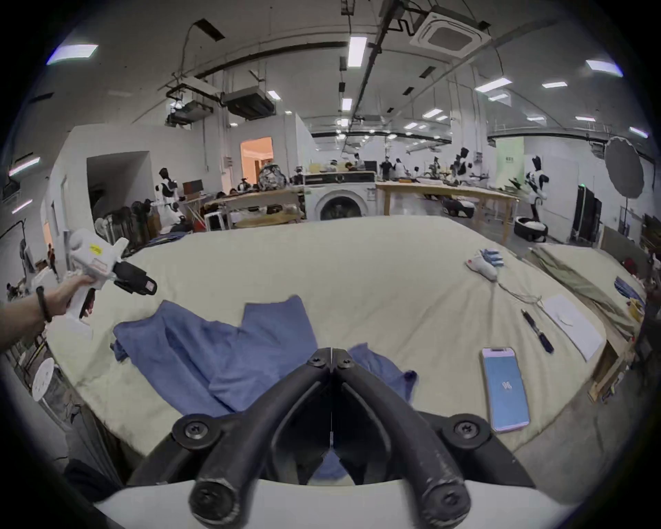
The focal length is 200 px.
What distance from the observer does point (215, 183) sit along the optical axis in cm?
517.8

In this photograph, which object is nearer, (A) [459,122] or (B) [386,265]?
(B) [386,265]

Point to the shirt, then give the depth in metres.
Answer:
[229, 359], 0.285 metres

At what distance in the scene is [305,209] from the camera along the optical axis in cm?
159.0

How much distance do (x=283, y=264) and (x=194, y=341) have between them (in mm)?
360

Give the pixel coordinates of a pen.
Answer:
(536, 331)

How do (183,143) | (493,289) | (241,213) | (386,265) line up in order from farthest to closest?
(183,143), (241,213), (386,265), (493,289)

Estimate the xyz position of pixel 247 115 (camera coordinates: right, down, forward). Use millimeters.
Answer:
(-2545, -4561, 4477)

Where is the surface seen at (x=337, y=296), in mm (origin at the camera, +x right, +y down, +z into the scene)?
(16, 73, 445)

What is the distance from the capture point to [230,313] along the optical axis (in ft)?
1.310

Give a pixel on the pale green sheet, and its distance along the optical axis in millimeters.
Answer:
[357, 271], 543 millimeters

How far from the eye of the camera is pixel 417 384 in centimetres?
23.0

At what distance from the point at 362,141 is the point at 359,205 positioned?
24.055 feet

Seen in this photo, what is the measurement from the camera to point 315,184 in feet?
4.905

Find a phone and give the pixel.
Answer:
(504,391)

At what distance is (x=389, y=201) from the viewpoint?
1632 millimetres

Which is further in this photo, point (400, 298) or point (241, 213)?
point (241, 213)

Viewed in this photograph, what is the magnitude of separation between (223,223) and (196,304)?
124.17 inches

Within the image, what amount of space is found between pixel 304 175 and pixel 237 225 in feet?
3.013

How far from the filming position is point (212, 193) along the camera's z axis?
5.103 metres

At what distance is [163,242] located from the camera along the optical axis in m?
0.940
